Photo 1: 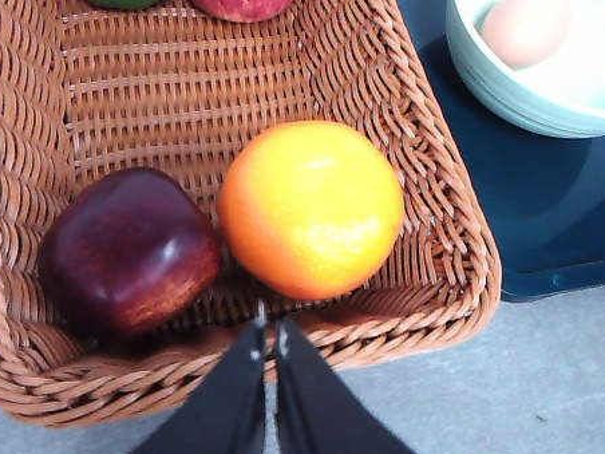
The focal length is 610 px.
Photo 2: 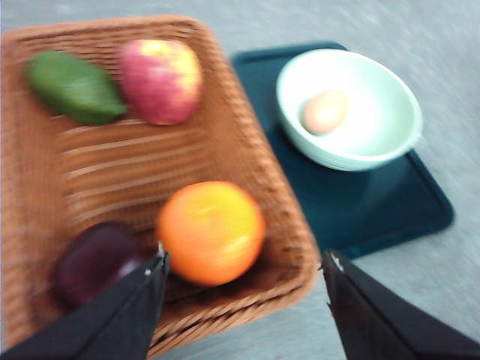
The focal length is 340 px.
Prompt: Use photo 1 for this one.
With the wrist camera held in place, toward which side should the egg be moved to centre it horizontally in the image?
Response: left

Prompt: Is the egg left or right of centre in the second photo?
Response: right

